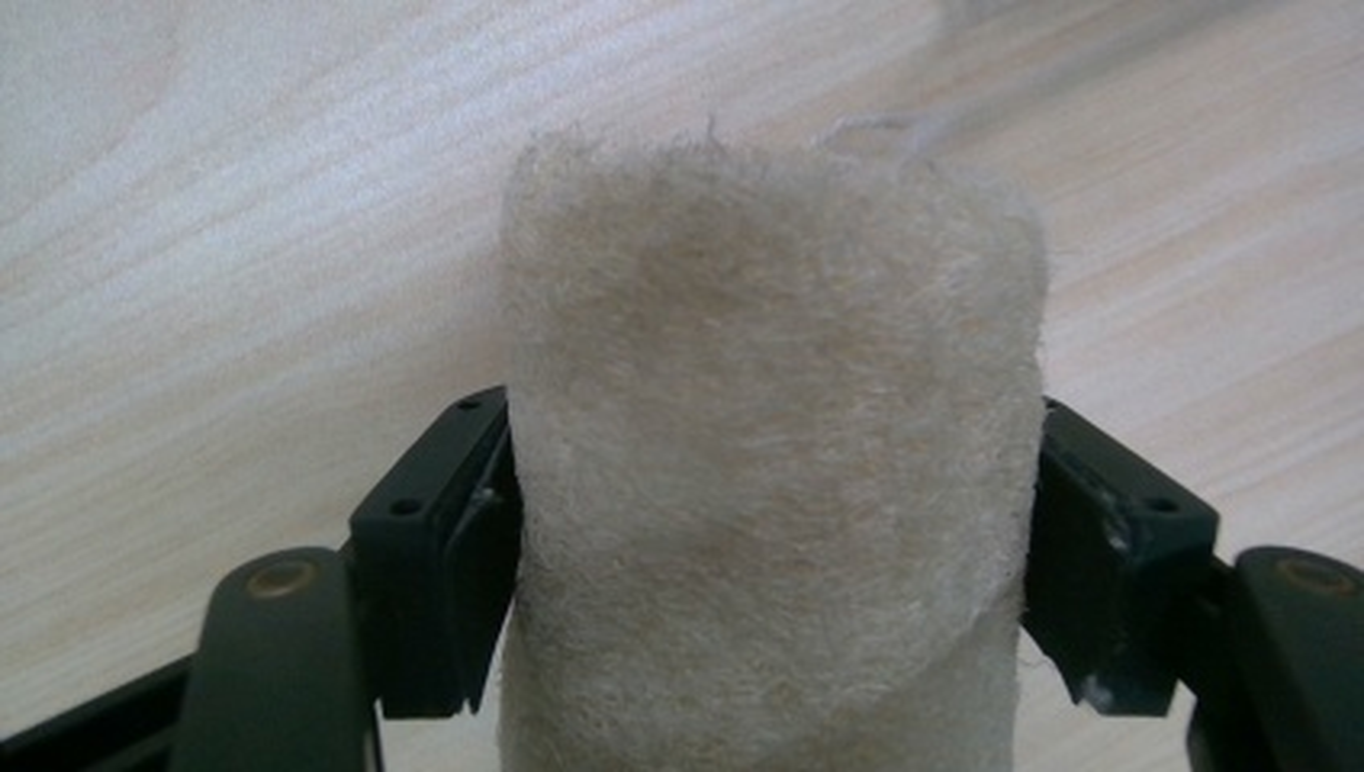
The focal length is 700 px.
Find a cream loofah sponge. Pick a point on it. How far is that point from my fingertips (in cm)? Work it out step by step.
Where the fingertips would meet: at (741, 432), depth ≈ 11.4 cm
Cream loofah sponge: at (773, 307), depth ≈ 6.3 cm
Ahead = object depth - fingertip depth = 6.3 - 11.4 = -5.1 cm
Right of the fingertips ≈ -0.1 cm
Down from the fingertips ≈ -1.5 cm
Distance = √(ahead² + right² + down²) = √((-5.1)² + (-0.1)² + (-1.5)²) = 5.3 cm
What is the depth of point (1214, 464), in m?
0.163
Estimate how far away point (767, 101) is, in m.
0.123
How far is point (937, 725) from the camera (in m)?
0.073
